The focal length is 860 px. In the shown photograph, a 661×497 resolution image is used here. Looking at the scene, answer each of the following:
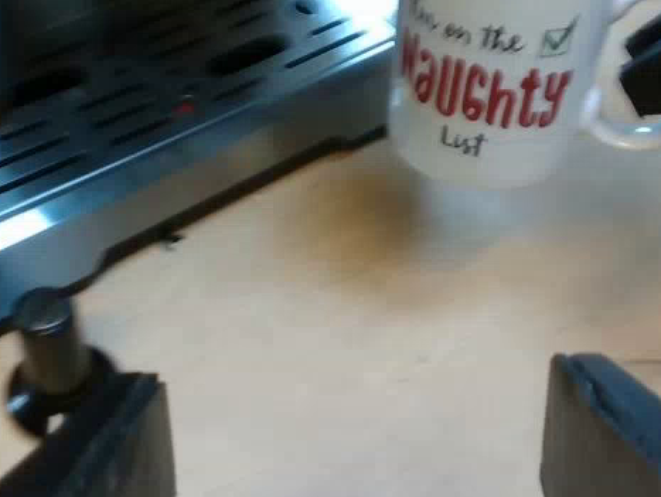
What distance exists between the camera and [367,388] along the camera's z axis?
16.05 inches

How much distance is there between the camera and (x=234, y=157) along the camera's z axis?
44.6 cm

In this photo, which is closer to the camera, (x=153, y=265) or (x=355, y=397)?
(x=355, y=397)

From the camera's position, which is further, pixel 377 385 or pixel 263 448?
pixel 377 385

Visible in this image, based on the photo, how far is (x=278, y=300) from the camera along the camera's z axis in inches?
17.20

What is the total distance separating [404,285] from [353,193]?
0.071 m

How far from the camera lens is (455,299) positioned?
17.71 inches

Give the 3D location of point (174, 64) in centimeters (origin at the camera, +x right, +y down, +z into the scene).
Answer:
(-8.5, -10.0, 46.7)

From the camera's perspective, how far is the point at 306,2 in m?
0.520

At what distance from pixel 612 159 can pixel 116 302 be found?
1.035ft

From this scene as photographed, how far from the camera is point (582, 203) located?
510 mm

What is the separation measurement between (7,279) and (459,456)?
0.217m

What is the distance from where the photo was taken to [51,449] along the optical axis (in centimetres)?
9.4

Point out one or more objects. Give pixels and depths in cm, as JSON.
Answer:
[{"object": "table", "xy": [347, 299], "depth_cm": 44.2}, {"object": "tamper", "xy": [47, 356], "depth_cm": 34.1}, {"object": "drip tray", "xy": [121, 101], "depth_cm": 44.1}, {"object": "mug", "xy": [489, 58], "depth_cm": 30.9}]

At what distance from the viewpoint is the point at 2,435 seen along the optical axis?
37.3cm

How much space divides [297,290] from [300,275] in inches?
0.41

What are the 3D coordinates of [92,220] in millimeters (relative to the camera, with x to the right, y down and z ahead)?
(-110, -13, 400)

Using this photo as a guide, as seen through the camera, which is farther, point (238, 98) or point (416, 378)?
point (238, 98)
